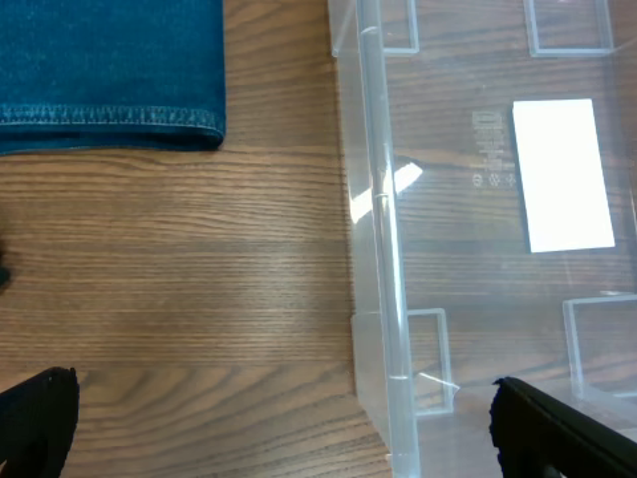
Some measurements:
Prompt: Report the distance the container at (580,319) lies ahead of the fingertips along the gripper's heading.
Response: Looks like 8.1 in.

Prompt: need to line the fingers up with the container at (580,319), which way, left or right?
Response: From what I can see, right.

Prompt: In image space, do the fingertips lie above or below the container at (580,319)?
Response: In the picture, the fingertips are below the container at (580,319).

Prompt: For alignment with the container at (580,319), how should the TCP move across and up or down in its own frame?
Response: Shift 9.3 in to the right and 5.2 in down.

